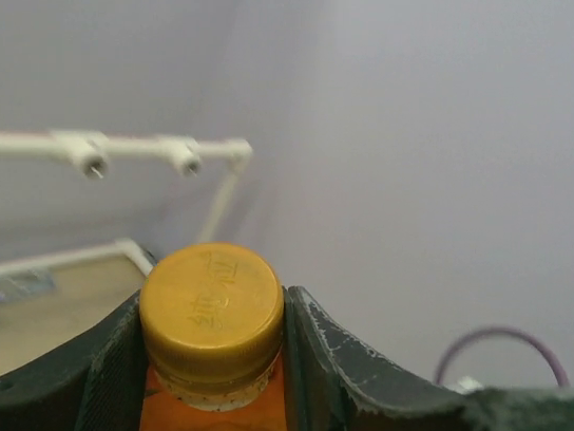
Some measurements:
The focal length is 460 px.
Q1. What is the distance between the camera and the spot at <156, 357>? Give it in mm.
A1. 111 mm

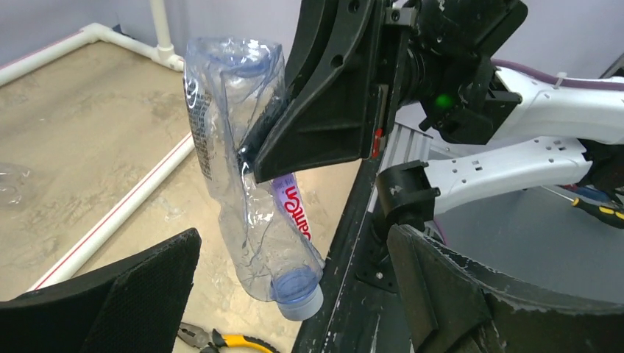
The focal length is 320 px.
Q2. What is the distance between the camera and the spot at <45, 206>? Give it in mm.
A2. 462 mm

